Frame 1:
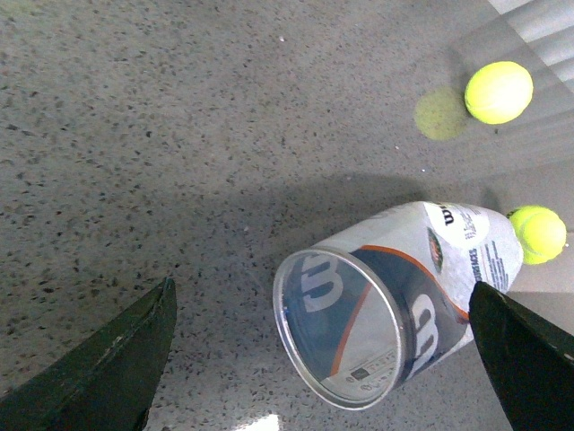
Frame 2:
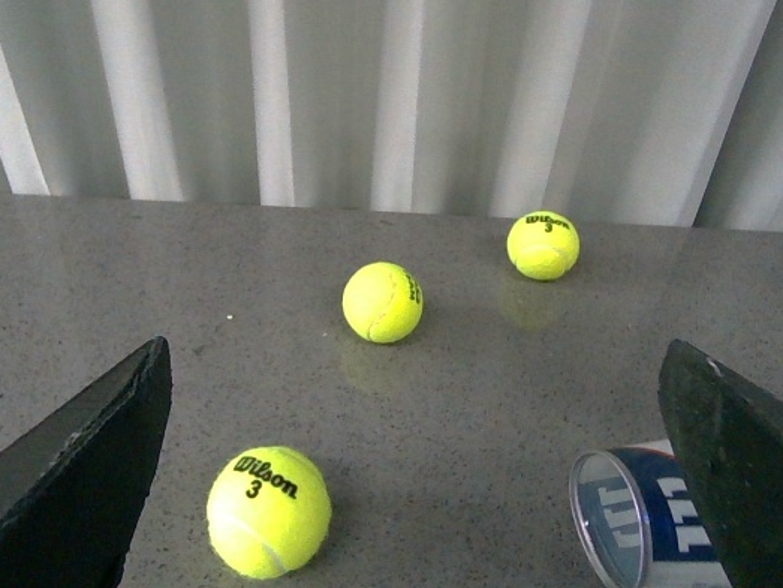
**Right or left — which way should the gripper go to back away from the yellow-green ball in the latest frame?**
right

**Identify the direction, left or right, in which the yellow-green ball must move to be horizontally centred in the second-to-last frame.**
left

